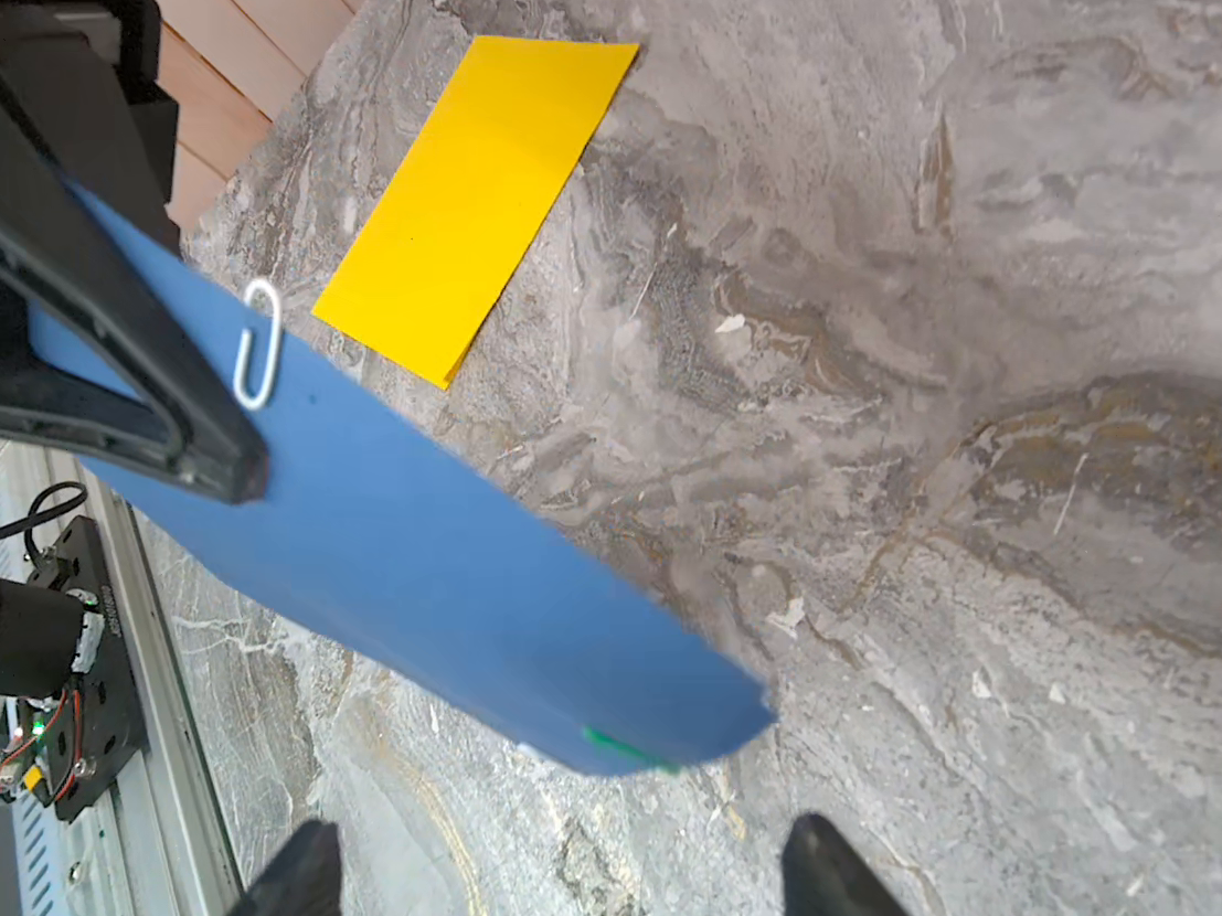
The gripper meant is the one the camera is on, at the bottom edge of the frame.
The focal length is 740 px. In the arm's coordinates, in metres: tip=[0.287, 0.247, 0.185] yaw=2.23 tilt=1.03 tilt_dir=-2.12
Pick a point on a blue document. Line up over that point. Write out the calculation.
Blue document: pixel (446, 578)
Going straight down, the gripper lands at: (860, 852)
Offset right in the picture ~ -0.022 m
Offset up in the picture ~ 0.037 m
Picture right, in the arm's axes = (cos(yaw), sin(yaw)) = (cos(2.23), sin(2.23)) = (-0.612, 0.790)
Picture up, in the arm's axes = (-sin(yaw), cos(yaw)) = (-0.790, -0.612)
Move = offset right * picture right + offset up * picture up = -0.022 * (-0.612, 0.790) + 0.037 * (-0.790, -0.612) = (-0.016, -0.040) m
Goal = tip + move = (0.287, 0.247) + (-0.016, -0.040) = (0.271, 0.207) m
Distance to move = sqrt((-0.016)**2 + (-0.040)**2) = 0.043 m
Lined up already (within 0.02 m)? 0.043 >= 0.02, so no
